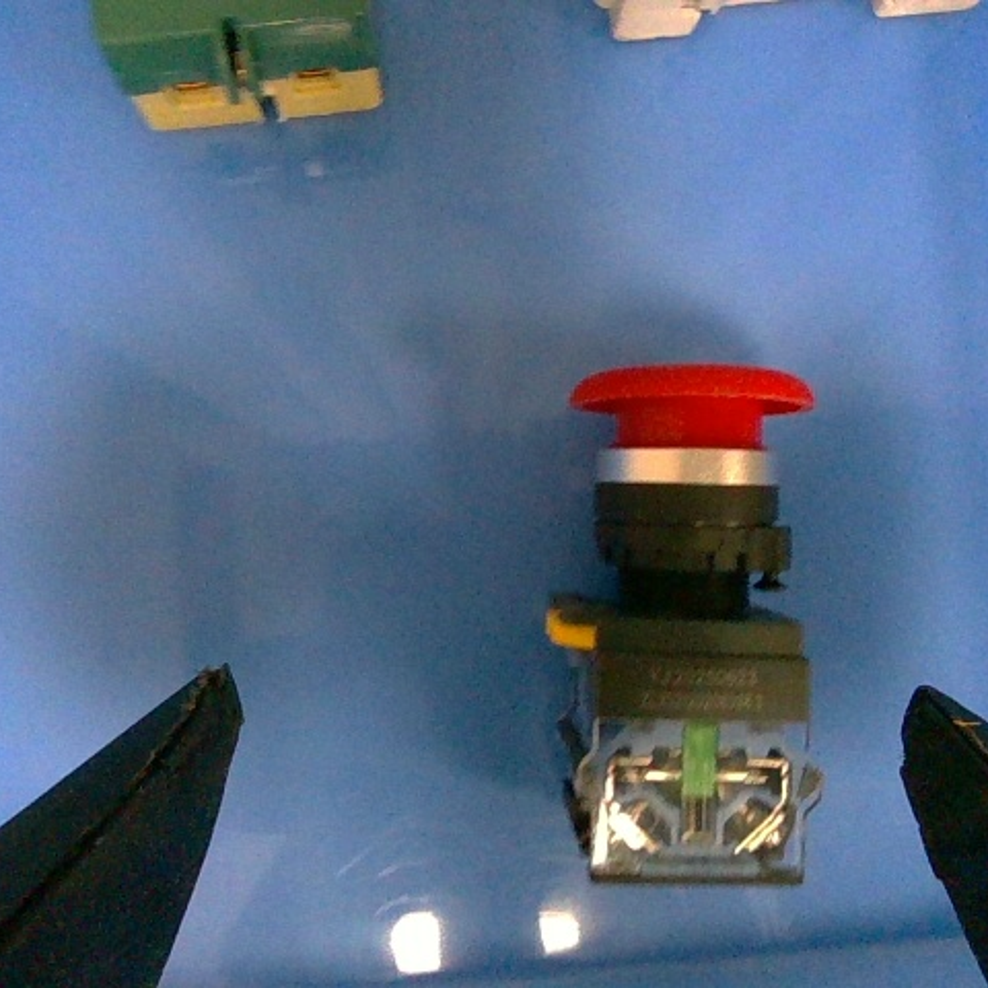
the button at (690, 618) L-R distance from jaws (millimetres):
right by 22
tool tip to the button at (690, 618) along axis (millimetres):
18
